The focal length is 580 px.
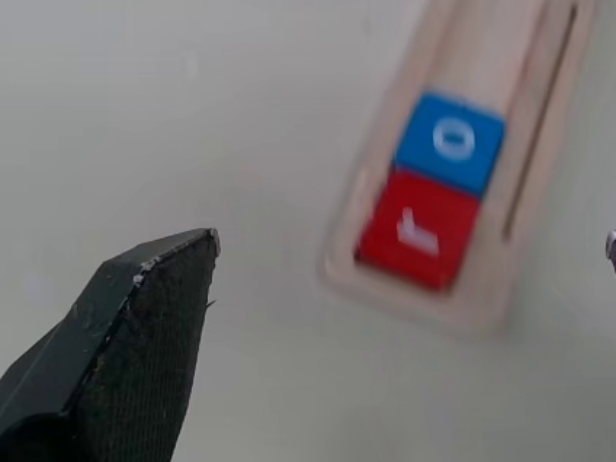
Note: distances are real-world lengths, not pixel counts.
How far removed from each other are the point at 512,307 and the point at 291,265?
0.07 meters

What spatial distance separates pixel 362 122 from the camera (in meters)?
0.20

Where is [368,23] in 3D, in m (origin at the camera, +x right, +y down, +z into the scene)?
(0.023, -0.080, 0.218)

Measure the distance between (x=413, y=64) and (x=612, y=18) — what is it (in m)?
0.08

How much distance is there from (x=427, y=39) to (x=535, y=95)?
0.04 m

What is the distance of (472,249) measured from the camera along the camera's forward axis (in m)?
0.18

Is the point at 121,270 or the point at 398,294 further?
the point at 398,294

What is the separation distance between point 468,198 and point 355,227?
0.123ft

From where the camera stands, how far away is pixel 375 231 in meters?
0.18

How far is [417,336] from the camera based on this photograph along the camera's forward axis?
172 mm

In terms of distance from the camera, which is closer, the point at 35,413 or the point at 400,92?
the point at 35,413

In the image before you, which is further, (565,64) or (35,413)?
(565,64)

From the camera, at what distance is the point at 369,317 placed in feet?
0.58

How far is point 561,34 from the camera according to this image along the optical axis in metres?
0.21

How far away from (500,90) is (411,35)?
0.04 m

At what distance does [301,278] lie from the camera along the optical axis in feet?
0.60

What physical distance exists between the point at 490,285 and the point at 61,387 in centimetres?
14.0

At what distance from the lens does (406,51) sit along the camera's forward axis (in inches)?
8.33

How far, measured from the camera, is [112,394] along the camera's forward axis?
0.07 meters

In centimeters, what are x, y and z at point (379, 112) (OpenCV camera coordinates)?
(2.6, -4.2, 20.2)

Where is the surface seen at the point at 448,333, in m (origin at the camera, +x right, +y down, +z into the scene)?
(0.042, 0.031, 0.171)
